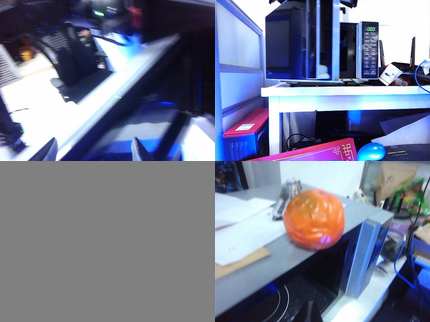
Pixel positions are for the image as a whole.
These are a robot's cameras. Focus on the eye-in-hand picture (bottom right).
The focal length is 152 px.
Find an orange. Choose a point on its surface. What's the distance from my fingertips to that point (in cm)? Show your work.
Where the fingertips would meet: pixel (310, 302), depth ≈ 9.5 cm
Orange: pixel (314, 218), depth ≈ 16.2 cm
Forward = object depth − fingertip depth = 16.2 − 9.5 = 6.7 cm
Right of the fingertips ≈ -0.2 cm
Down from the fingertips ≈ -6.2 cm
Distance = √(forward² + right² + down²) = √(6.7² + (-0.2)² + (-6.2)²) = 9.1 cm
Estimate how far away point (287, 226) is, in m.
0.183
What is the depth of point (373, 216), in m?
0.322
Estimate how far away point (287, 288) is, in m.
0.415
